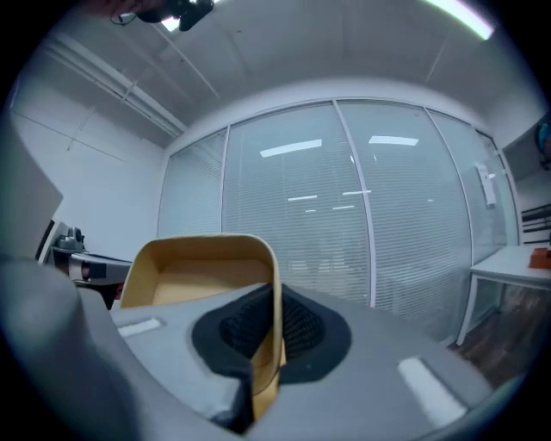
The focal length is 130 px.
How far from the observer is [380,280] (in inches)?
26.21

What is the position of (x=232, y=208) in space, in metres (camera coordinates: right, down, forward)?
(-0.375, -0.090, 1.059)

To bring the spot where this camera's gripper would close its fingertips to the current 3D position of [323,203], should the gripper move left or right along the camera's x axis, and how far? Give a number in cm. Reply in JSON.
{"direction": "right", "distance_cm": 32.6}

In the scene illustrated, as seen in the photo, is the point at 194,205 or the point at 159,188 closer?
the point at 194,205

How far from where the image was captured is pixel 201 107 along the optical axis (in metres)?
1.561

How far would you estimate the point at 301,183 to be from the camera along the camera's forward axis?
92.4 centimetres

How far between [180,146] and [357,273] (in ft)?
8.092

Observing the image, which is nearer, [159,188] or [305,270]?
[305,270]

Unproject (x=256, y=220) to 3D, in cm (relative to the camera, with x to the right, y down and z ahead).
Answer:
(-14.9, 1.7, 97.7)

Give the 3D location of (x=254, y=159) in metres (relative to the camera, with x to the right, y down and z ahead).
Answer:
(-0.194, -0.515, 1.072)

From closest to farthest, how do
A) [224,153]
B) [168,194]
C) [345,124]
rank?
[345,124], [224,153], [168,194]

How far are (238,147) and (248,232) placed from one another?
32.62 inches

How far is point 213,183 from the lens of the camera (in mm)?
1161

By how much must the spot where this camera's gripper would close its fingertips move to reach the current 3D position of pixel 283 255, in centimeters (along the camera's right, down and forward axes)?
(5.6, 20.2, 77.8)

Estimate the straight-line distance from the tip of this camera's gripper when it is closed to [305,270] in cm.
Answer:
80.4

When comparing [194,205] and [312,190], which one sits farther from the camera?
[194,205]

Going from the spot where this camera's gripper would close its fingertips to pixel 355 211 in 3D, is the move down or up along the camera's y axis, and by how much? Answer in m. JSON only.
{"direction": "up", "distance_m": 0.101}

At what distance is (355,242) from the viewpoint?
0.764 m

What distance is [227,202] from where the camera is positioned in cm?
107.8

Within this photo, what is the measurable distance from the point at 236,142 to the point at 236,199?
2.028 ft

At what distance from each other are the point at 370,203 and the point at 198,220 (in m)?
1.442

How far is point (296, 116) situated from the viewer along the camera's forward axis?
103.3 centimetres

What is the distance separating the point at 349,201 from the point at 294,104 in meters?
1.092

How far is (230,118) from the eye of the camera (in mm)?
1274

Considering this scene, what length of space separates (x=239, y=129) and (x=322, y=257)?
143.8 cm

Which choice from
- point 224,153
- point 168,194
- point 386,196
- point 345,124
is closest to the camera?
point 386,196

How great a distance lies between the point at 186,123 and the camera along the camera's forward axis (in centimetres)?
157.6
